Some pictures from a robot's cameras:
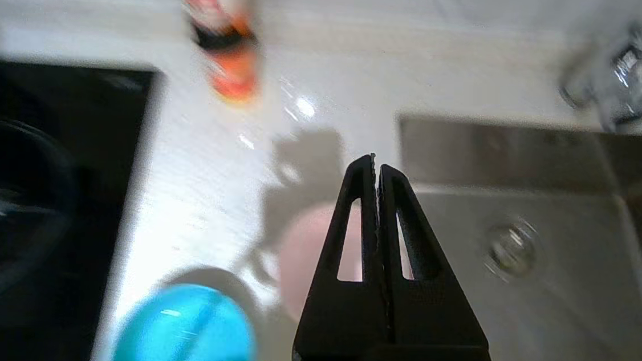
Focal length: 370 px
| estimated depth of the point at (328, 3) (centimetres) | 45 |
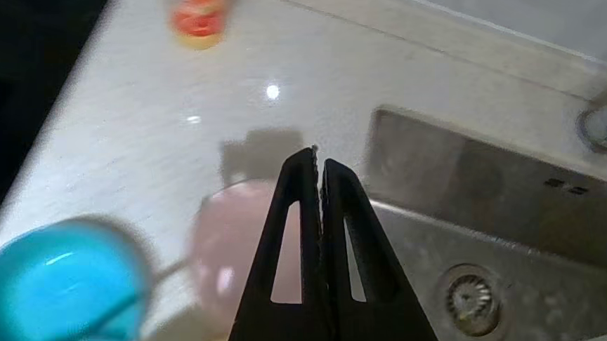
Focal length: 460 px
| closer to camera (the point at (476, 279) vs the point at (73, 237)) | point at (73, 237) |
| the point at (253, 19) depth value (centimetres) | 46 |
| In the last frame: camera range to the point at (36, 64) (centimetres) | 37 |
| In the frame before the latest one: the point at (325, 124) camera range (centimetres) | 43 |
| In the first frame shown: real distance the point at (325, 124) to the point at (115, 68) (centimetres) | 24 |
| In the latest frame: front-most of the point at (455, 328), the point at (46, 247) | point at (46, 247) |
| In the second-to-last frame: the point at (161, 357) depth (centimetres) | 31 |
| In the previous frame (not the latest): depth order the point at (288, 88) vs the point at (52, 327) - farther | point at (288, 88) |
